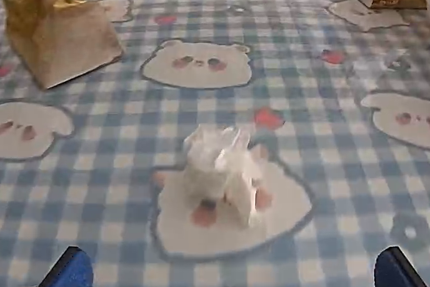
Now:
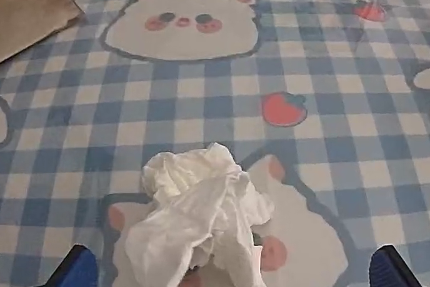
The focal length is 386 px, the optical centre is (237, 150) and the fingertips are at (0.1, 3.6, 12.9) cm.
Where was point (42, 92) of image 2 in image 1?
[99, 104]
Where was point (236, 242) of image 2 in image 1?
[242, 182]
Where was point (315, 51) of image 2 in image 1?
[292, 83]
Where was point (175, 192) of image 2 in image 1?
[202, 158]
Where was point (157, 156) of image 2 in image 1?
[192, 134]
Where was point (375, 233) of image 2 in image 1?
[331, 190]
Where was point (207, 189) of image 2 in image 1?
[224, 154]
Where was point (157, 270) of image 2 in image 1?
[189, 206]
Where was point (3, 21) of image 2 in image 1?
[67, 53]
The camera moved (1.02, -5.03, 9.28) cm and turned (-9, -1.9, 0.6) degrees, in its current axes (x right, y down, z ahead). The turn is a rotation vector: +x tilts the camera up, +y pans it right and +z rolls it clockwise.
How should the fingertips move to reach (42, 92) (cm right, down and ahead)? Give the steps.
In image 1: (99, 104)
Lens distortion: too large to triangulate
Depth by eye ≈ 20.8 cm
Right of the camera ≈ -11.6 cm
Down from the camera ≈ -3.4 cm
Offset = (right, down, depth) - fingertips = (-11.6, -3.4, 20.8) - (0.1, 3.6, 12.9) = (-11.7, -7.0, 7.9) cm
Between the fingers? no
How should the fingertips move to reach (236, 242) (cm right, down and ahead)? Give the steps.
In image 1: (242, 182)
Lens distortion: small
Without the rotation = (242, 182) rotated by (9, 1.9, -0.6) degrees = (255, 121)
Parallax in y = 121 - 242 = -121 px
Pixels from centre = 121 - 150 = -29 px
Depth = (focal length · move down - pixels from centre · move ahead) / parallax = (386 · (-5.03) - (-29) · 9.28) / (-121) = (-1941.58 - (-269.12)) / (-121) = -1672.46 / (-121) = 13.8 cm
Right of the camera = (x - centre x) · depth / focal length = (236 - 237) · 13.8 / 386 = 0.0 cm
Down from the camera = (y - centre y) · depth / focal length = (242 - 150) · 13.8 / 386 = 3.3 cm
Offset = (right, down, depth) - fingertips = (0.0, 3.3, 13.8) - (0.1, 3.6, 12.9) = (-0.1, -0.3, 0.9) cm
Between the fingers? maybe
